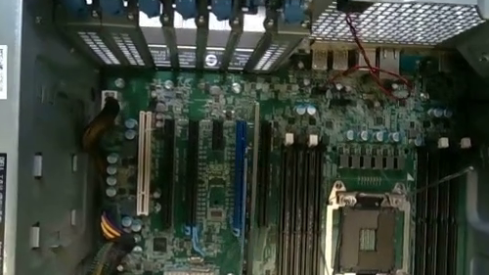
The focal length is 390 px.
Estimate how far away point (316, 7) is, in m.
0.235
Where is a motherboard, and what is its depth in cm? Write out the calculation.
Position in the image: (289, 185)
Edges: (105, 202), (459, 210)
Size in pixels = sqrt((459 - 105)^2 + (210 - 202)^2) = 354 px
Real size: about 31.4 cm
Distance from the camera = focal length * real size / size in pixels = 390 * 31.4 / 354 = 34.6 cm
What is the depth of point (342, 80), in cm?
34.2
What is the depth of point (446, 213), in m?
0.344
